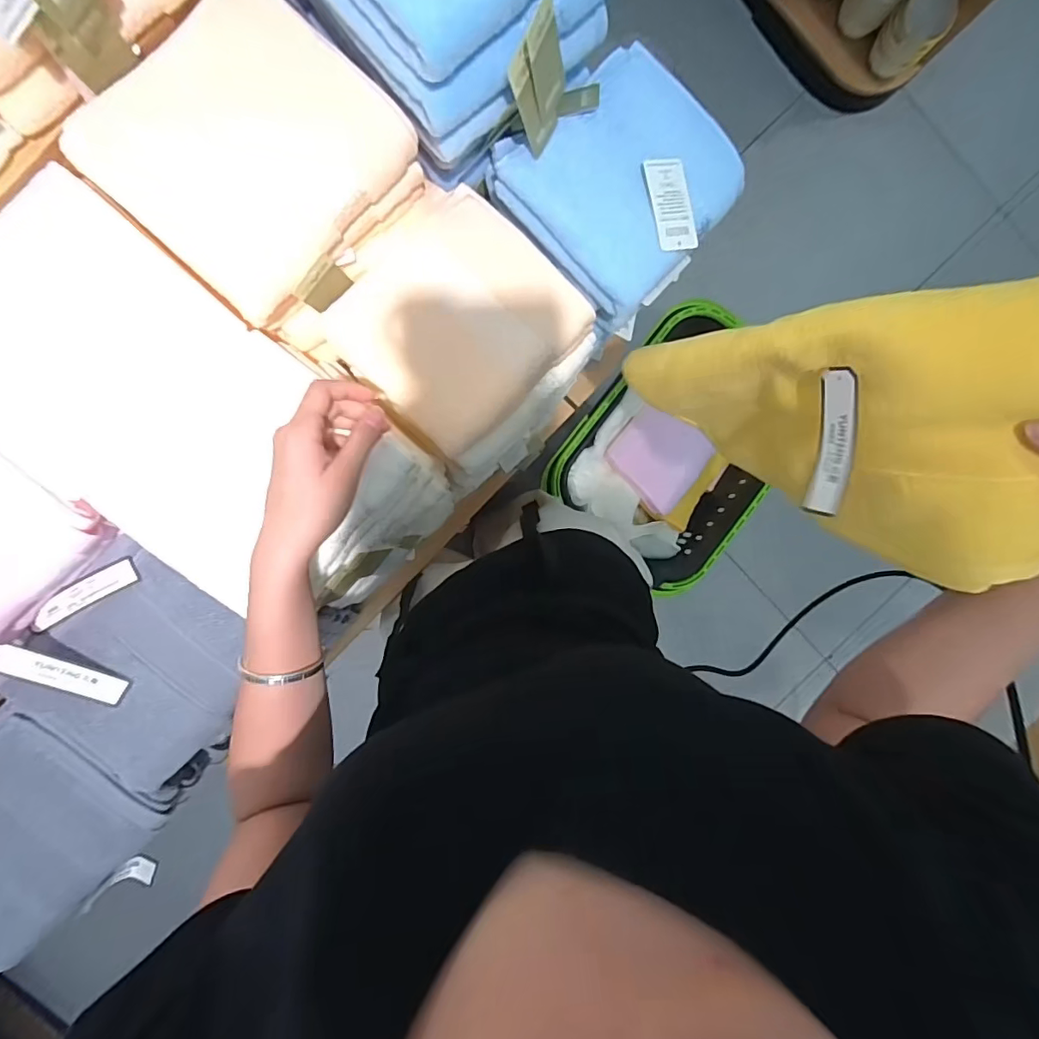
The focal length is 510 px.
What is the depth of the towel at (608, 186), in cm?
45.0
